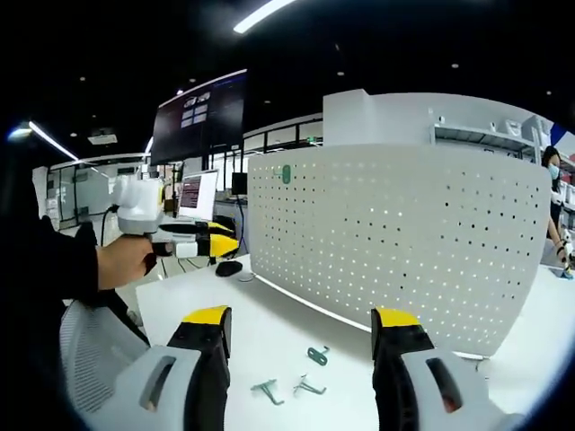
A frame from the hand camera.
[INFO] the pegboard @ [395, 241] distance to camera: 28.9 cm.
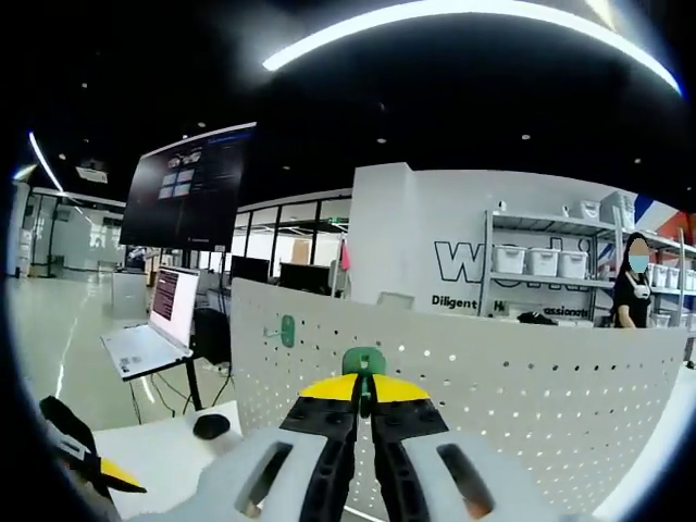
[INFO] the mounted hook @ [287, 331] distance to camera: 28.6 cm.
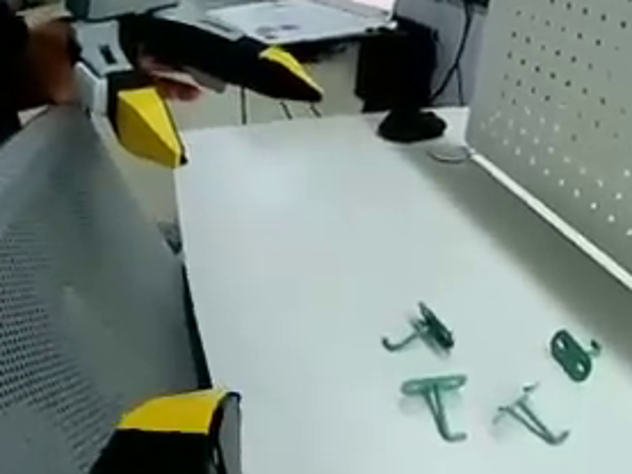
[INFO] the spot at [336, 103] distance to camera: 288.8 cm.
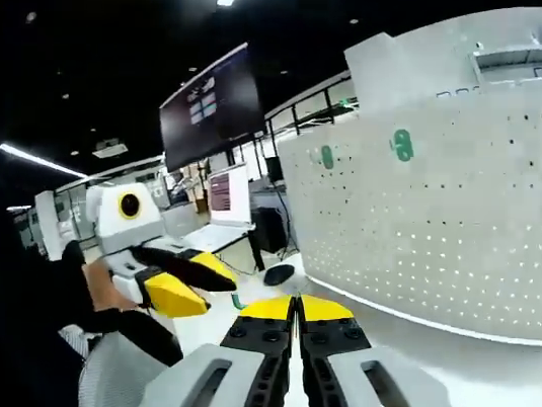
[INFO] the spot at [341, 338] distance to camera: 6.1 cm.
